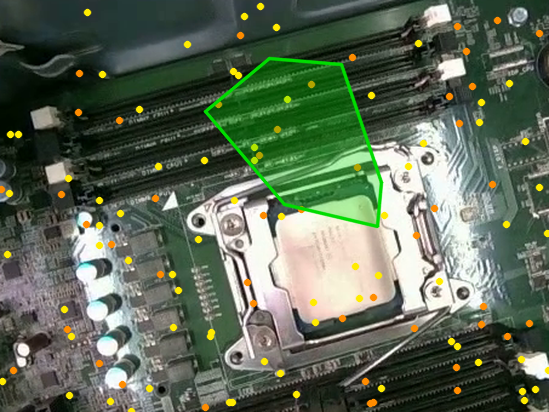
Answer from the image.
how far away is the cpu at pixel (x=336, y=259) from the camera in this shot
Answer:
18.2 cm.
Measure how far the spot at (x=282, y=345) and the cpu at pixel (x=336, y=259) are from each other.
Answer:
3.9 cm.
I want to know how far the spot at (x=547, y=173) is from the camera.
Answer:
19.2 cm.
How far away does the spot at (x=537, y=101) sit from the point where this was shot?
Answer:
19.3 cm.
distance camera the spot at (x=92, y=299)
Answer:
18.8 cm.
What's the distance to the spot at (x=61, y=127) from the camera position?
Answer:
18.0 cm.
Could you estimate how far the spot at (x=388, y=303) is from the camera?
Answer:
18.6 cm.
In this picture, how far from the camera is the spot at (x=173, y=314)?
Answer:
18.1 cm.
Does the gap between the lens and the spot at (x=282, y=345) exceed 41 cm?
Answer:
No.
